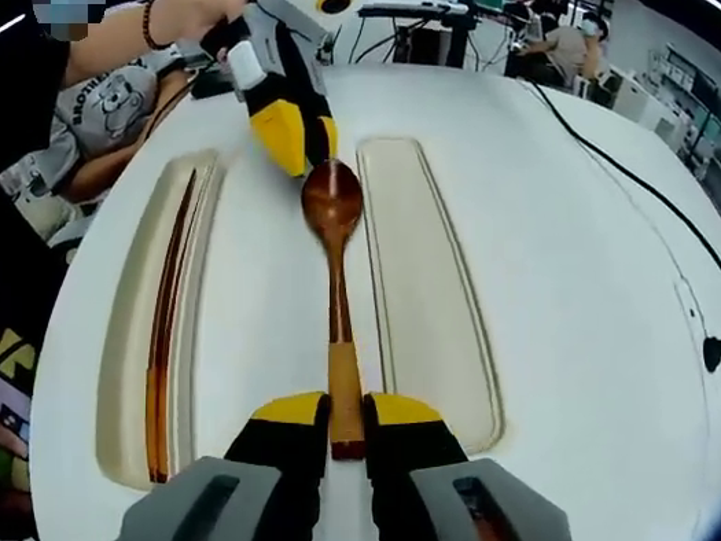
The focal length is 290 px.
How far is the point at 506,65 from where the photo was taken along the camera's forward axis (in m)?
1.400

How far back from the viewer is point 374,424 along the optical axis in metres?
0.090

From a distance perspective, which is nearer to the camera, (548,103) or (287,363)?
(287,363)

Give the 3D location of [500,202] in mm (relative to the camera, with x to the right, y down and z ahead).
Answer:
(107, -51, 198)

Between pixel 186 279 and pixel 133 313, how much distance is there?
45 mm

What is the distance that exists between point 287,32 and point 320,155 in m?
0.112

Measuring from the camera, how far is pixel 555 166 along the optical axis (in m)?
0.234

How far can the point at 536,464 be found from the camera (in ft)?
0.328

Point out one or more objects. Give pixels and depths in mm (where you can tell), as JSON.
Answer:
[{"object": "white cutlery case", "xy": [129, 381], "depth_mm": 119}, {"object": "round white table", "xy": [599, 250]}]

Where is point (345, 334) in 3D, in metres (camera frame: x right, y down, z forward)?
(-0.007, 0.031, 0.137)

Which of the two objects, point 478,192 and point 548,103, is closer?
point 478,192

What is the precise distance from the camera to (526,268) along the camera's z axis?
0.542 ft

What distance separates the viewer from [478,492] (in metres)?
0.047

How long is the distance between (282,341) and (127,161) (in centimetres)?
51.1

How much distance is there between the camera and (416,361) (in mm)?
134

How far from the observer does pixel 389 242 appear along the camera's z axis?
175 mm

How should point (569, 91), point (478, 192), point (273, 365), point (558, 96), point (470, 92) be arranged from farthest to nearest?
point (569, 91) > point (558, 96) > point (470, 92) > point (478, 192) > point (273, 365)

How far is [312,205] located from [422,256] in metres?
0.075
